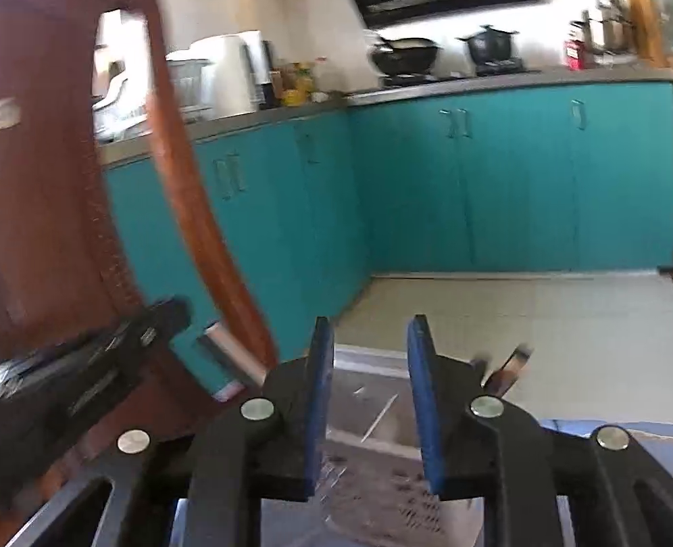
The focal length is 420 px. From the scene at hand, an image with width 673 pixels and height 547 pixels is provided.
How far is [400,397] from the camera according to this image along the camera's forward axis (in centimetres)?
29.7

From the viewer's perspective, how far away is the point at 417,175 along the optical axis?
5.013ft

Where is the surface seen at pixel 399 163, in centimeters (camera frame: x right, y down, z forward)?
(23.9, -41.8, 153.6)

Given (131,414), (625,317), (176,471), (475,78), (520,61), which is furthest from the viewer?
(520,61)

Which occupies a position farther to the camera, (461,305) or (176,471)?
(461,305)

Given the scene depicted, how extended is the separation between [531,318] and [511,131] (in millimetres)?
655

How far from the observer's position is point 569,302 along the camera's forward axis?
131.3 centimetres

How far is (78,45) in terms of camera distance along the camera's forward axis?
287 mm

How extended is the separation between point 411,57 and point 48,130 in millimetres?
1512

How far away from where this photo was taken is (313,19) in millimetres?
1865

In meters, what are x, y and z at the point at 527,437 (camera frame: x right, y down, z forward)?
(0.035, 0.032, 0.068)

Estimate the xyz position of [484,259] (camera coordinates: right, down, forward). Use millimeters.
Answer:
(577, -49, 1565)

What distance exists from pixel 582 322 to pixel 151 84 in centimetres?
134.2

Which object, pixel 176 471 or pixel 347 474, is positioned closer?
pixel 176 471

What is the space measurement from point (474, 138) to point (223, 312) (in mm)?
1233

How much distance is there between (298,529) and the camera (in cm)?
33.2

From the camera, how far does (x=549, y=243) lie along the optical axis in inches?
55.85

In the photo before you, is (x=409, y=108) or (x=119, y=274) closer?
(x=119, y=274)

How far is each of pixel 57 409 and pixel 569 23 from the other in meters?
1.962

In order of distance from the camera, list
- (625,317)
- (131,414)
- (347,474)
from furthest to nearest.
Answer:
(625,317) > (131,414) > (347,474)

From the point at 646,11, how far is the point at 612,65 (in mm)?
313

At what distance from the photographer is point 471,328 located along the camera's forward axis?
4.385 ft

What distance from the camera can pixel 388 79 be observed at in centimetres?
159.7
